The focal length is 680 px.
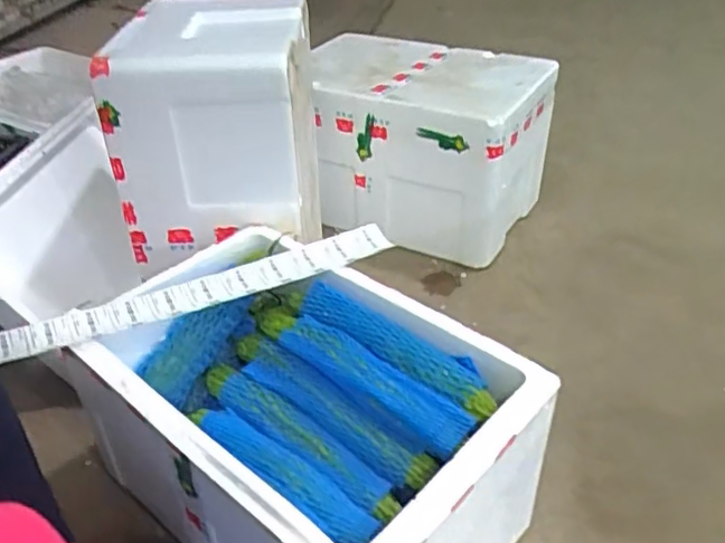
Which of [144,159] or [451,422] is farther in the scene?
[144,159]

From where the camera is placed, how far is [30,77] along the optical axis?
1.106 m

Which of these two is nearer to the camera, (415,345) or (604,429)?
(415,345)

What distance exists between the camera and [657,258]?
49.91 inches

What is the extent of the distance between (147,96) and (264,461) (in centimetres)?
42.1

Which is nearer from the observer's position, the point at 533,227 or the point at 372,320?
the point at 372,320

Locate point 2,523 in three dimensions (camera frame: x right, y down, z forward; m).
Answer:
(-0.171, 0.120, 0.315)

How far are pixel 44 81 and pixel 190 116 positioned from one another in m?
0.444

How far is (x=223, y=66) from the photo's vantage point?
75.2cm

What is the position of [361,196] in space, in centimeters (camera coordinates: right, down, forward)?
(-0.1, -13.2, 119.7)

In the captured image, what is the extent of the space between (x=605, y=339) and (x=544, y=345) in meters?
0.103

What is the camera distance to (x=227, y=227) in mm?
851

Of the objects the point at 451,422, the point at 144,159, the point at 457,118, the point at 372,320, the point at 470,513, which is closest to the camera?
the point at 470,513

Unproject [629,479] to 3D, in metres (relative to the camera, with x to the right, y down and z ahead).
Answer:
(0.317, 0.248, 0.817)

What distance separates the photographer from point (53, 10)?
1643 mm

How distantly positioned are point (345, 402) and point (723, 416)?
546 mm

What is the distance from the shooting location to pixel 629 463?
836 mm

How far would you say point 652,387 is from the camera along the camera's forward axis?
947 mm

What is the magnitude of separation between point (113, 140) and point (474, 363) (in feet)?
1.664

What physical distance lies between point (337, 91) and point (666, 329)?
63.5 cm

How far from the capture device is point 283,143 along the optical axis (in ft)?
2.684

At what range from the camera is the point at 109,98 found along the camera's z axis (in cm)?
78.1

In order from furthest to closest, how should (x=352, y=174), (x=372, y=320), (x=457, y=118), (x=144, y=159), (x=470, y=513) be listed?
(x=352, y=174), (x=457, y=118), (x=144, y=159), (x=372, y=320), (x=470, y=513)
